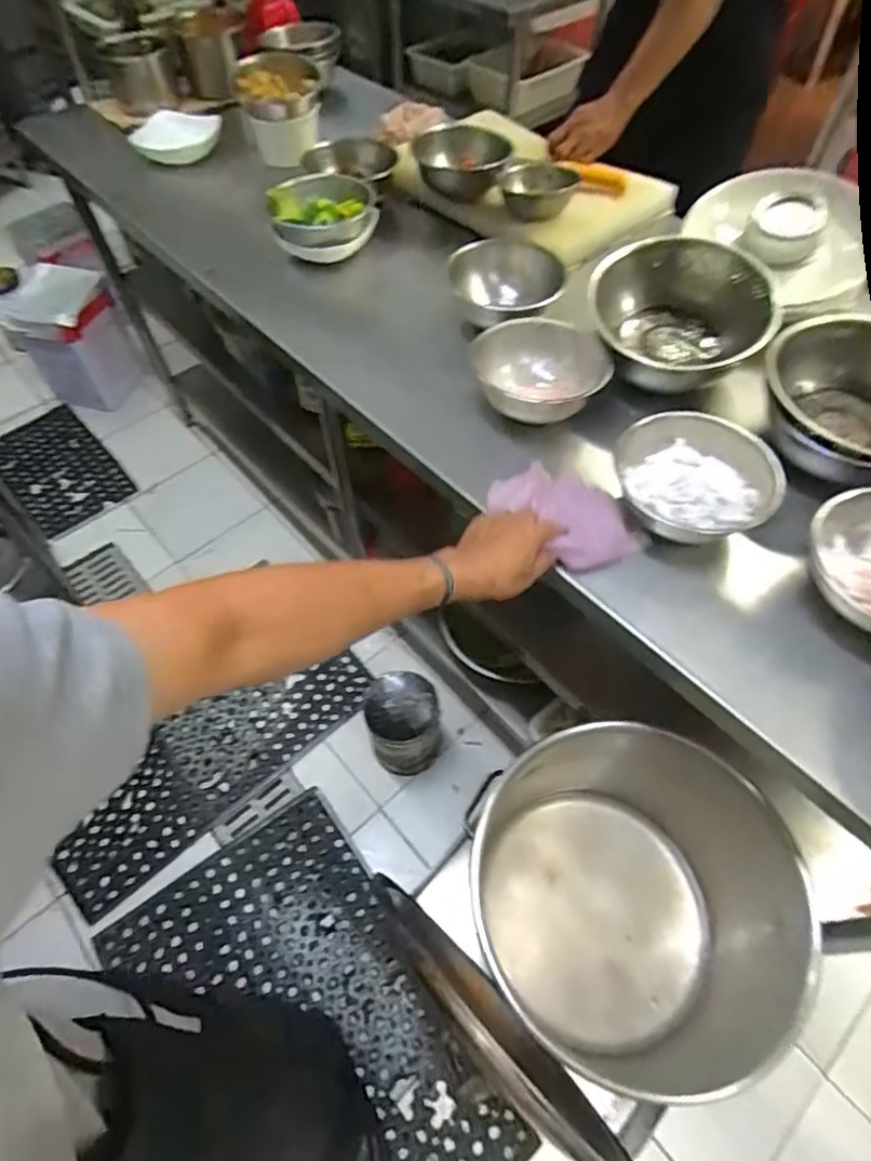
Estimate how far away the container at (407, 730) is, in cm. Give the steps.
Endpoints: (402, 671), (402, 776)
True span ≈ 22.8 cm
Span in pixels = 776 − 671 = 105 px
Focal length ≈ 610 px
Distance from the camera = focal length × true span ÷ span in pixels = 610 × 22.8 ÷ 105 = 132.5 cm
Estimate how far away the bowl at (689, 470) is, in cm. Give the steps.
Endpoints: (617, 479), (786, 479)
True span ≈ 18.9 cm
Span in pixels = 786 − 617 = 169 px
Distance from the camera = focal length × true span ÷ span in pixels = 610 × 18.9 ÷ 169 = 68.2 cm
